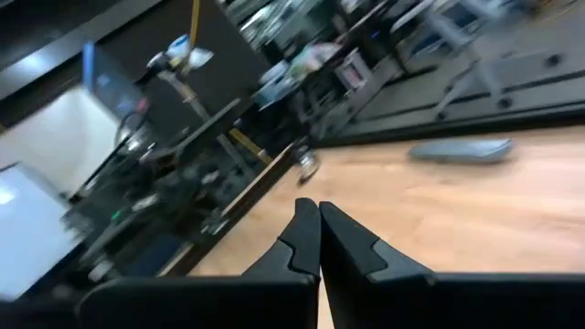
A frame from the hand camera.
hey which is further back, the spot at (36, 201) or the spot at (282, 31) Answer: The spot at (282, 31)
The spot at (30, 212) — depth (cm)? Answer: 271 centimetres
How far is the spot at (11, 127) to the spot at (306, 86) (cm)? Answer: 306 centimetres
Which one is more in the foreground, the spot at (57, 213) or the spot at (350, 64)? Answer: The spot at (57, 213)
